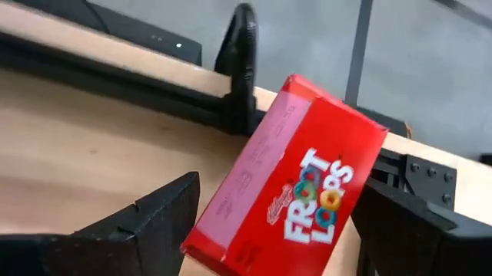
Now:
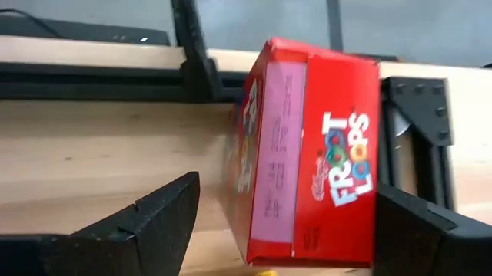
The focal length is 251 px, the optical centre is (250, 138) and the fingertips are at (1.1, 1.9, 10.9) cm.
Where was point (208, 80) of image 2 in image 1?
[247, 115]
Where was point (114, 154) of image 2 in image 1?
[136, 157]
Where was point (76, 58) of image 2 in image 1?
[130, 62]
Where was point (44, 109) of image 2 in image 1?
[86, 100]
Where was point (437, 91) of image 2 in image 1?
[447, 179]
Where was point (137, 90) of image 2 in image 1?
[178, 106]
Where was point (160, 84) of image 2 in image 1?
[199, 106]
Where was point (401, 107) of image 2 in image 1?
[410, 184]
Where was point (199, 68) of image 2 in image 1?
[241, 102]
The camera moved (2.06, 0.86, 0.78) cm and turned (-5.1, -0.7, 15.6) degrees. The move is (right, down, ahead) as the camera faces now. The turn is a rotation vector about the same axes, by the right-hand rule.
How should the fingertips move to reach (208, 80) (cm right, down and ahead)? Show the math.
In image 1: (247, 115)
Lens distortion: small
With the camera's turn undone = (247, 115) rotated by (5.1, 0.7, -15.6) degrees = (241, 94)
Parallax in x = 241 - 208 = 33 px
Pixels from centre = 241 - 250 = -9 px
Depth = (focal length * move right - pixels from centre * move ahead) / parallax = (251 * 2.06 - (-9) * 0.78) / 33 = (517.06 - (-7.02)) / 33 = 524.08 / 33 = 15.9 cm
Right of the camera = (x - centre x) * depth / focal length = (208 - 250) * 15.9 / 251 = -2.7 cm
Down from the camera = (y - centre y) * depth / focal length = (80 - 138) * 15.9 / 251 = -3.7 cm
From the fingertips = (right, down, depth) - fingertips = (-2.7, -3.7, 15.9) - (1.1, 1.9, 10.9) = (-3.8, -5.6, 5.0) cm
Would closing now pinch that exact spot? no
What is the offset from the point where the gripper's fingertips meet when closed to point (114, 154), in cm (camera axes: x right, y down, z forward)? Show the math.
In image 1: (136, 157)
Lens distortion: small
With the camera's turn undone = (136, 157) rotated by (5.1, 0.7, -15.6) degrees = (147, 164)
Parallax in x = 147 - 114 = 33 px
Pixels from centre = 147 - 250 = -103 px
Depth = (focal length * move right - pixels from centre * move ahead) / parallax = (251 * 2.06 - (-103) * 0.78) / 33 = (517.06 - (-80.34)) / 33 = 597.4 / 33 = 18.1 cm
Right of the camera = (x - centre x) * depth / focal length = (114 - 250) * 18.1 / 251 = -9.8 cm
Down from the camera = (y - centre y) * depth / focal length = (154 - 138) * 18.1 / 251 = 1.2 cm
From the fingertips = (right, down, depth) - fingertips = (-9.8, 1.2, 18.1) - (1.1, 1.9, 10.9) = (-10.9, -0.7, 7.2) cm
Would closing now pinch that exact spot? no
